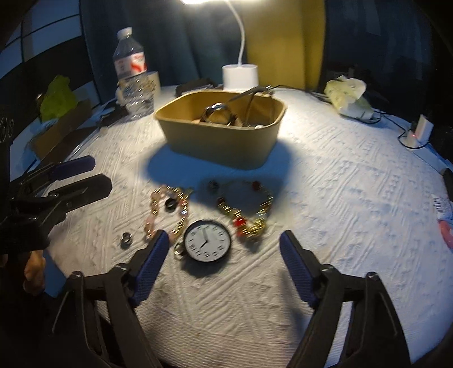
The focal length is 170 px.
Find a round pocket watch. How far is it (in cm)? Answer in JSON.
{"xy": [206, 242], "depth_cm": 13.4}
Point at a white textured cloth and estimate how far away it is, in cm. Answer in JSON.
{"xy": [353, 194], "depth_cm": 15.4}
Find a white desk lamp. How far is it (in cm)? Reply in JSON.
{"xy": [239, 77], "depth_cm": 37.5}
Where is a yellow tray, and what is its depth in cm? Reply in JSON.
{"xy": [244, 148], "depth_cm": 17.2}
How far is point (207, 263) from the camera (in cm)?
12.5
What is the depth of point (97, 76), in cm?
47.4
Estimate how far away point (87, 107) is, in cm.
41.3
